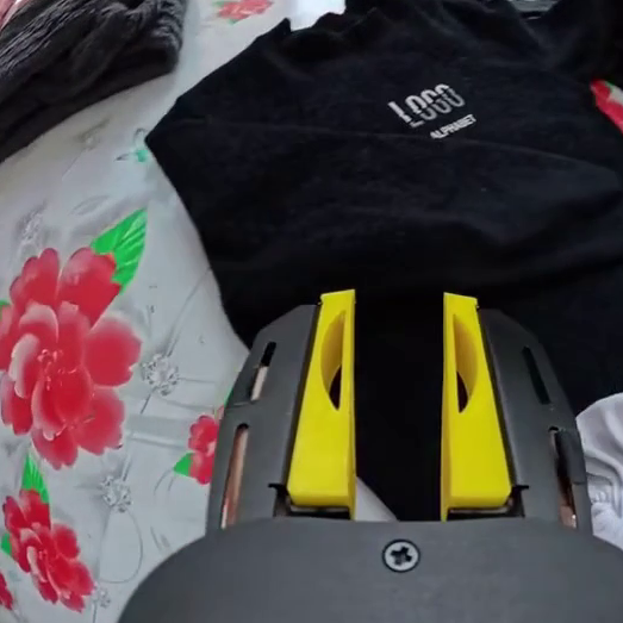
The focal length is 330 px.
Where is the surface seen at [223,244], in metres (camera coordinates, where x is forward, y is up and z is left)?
(0.282, 0.055, 0.076)

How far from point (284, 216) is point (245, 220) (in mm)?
33

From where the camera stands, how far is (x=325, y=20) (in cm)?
37.7

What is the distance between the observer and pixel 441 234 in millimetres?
271

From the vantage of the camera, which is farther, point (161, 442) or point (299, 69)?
point (299, 69)

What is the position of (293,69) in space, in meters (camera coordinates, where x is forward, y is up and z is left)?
(0.356, 0.294, 0.040)

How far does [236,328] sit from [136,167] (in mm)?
232

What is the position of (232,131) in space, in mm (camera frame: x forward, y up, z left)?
(302, 170, 85)

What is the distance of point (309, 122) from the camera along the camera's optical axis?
0.336 meters

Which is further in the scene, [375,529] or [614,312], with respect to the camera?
[614,312]

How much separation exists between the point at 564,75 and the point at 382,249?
0.476 meters

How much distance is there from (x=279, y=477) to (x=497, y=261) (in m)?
0.289

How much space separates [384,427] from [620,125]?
2.083 feet

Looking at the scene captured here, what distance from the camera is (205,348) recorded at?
0.995ft

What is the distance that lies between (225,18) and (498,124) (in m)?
0.458

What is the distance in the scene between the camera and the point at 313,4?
16.63 inches

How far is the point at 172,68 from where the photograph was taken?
379mm

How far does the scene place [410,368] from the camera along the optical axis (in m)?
0.275

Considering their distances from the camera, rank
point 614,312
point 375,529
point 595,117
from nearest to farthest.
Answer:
point 375,529 < point 614,312 < point 595,117

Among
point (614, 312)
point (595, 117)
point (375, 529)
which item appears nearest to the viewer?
point (375, 529)

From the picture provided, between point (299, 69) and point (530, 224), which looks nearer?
point (530, 224)

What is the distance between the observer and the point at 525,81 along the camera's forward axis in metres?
0.347

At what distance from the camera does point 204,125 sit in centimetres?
30.2
